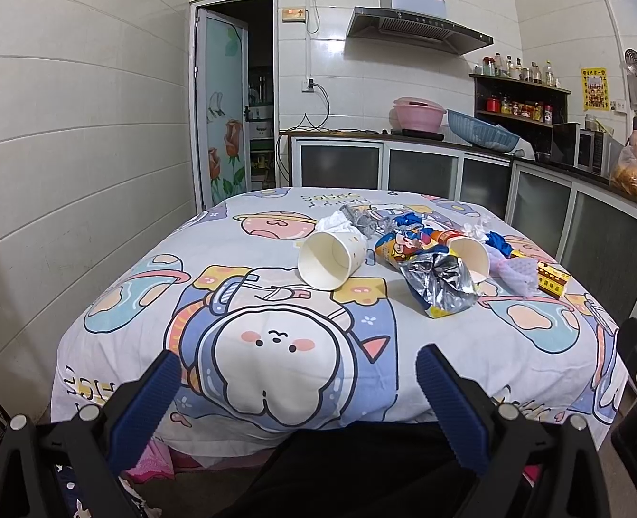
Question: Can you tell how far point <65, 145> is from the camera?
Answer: 74.5 centimeters

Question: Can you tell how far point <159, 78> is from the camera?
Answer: 136.9 centimeters

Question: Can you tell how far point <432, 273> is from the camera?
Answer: 32.5 centimeters

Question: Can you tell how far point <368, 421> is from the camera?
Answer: 25.3 centimeters

